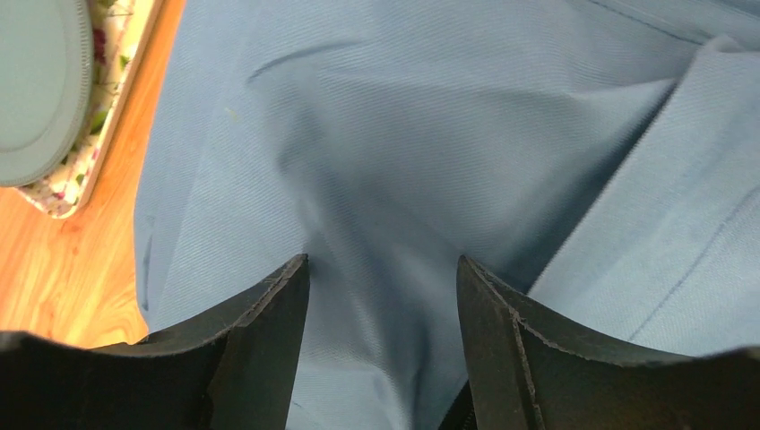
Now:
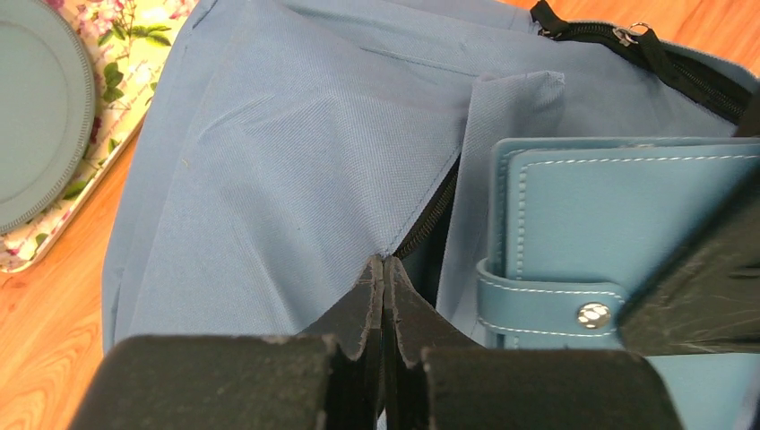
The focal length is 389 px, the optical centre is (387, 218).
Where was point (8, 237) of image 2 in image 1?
[51, 180]
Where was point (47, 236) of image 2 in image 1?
[83, 177]
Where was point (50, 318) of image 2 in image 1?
[111, 261]
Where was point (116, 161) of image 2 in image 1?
[133, 84]
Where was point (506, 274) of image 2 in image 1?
moved
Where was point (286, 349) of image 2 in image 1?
on the gripper
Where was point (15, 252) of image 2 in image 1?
[61, 195]
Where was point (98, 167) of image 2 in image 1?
[114, 93]
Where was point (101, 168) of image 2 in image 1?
[118, 94]
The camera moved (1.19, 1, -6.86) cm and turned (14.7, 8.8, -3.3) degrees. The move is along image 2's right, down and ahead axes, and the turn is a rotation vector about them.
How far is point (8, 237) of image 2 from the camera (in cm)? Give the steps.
Match in image 1: (51, 180)
Lens distortion: small
With the camera's turn undone = (51, 180) rotated by (-14.7, -8.8, 3.3) degrees = (-70, 258)
Shift in x = -70 - 8 = -78 px
Pixels from centre = -70 - 387 = -457 px
Depth = (focal length * move right - pixels from centre * move ahead) / shift = (389 * 1.19 - (-457) * (-6.86)) / (-78) = (462.91 - 3135.02) / (-78) = -2672.11 / (-78) = 34.3 cm
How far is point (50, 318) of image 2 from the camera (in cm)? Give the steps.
Match in image 1: (111, 261)
Lens distortion: small
With the camera's turn undone = (111, 261) rotated by (-14.7, -8.8, 3.3) degrees = (-20, 360)
Shift in x = -20 - 50 = -70 px
Pixels from centre = -20 - 387 = -407 px
Depth = (focal length * move right - pixels from centre * move ahead) / shift = (389 * 1.19 - (-407) * (-6.86)) / (-70) = (462.91 - 2792.02) / (-70) = -2329.11 / (-70) = 33.3 cm
